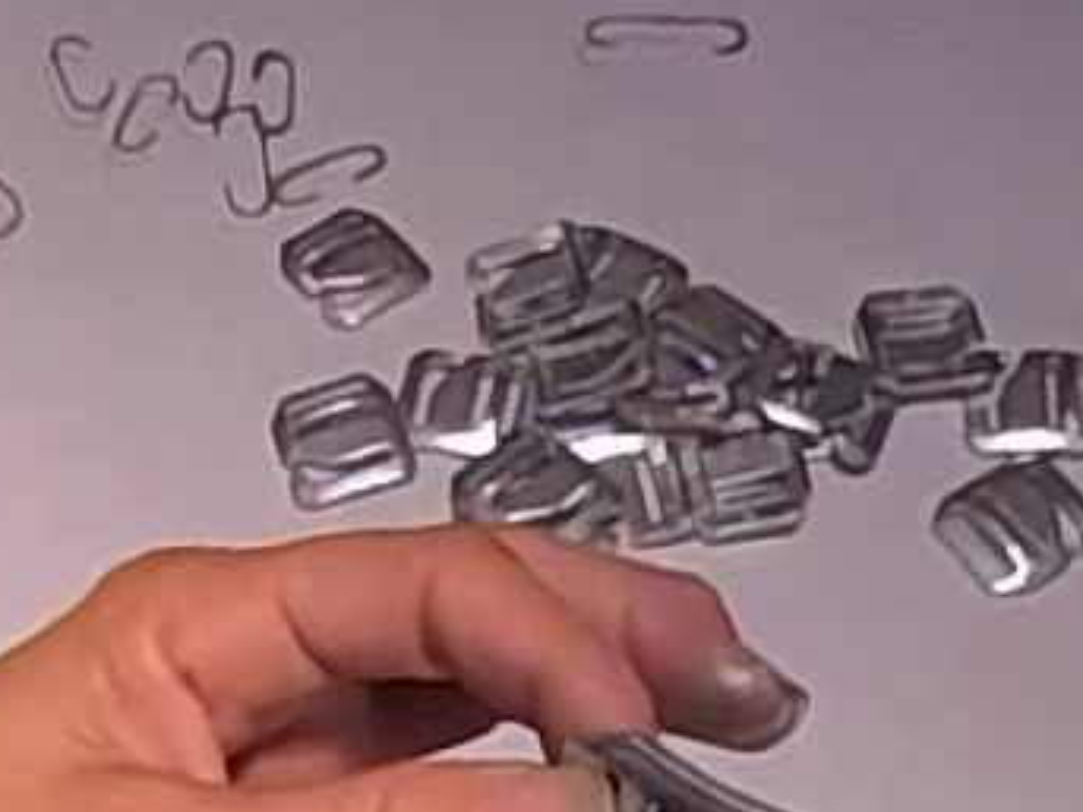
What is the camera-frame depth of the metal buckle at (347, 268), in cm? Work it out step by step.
Opposite edges: (298, 296), (406, 238)
Physical size across the view ≈ 3.2 cm
Apparent size = √((406 - 298)² + (296 - 238)²) = 123 px
Focal length ≈ 2060 px
Depth = focal length × physical size / apparent size = 2060 × 3.2 / 123 = 53.6 cm
